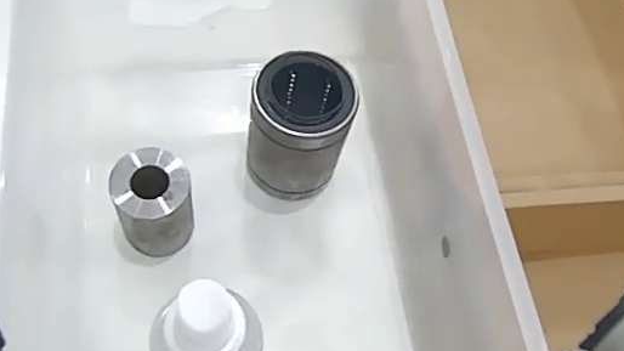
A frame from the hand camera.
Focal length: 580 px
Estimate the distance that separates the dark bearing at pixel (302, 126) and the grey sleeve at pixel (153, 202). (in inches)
3.0 inches
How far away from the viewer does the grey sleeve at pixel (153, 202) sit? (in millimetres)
270 millimetres
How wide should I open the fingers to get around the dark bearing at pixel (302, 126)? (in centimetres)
4.7 centimetres
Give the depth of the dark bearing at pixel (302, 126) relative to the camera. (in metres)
0.271 metres
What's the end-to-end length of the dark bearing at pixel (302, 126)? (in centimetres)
8.1 centimetres
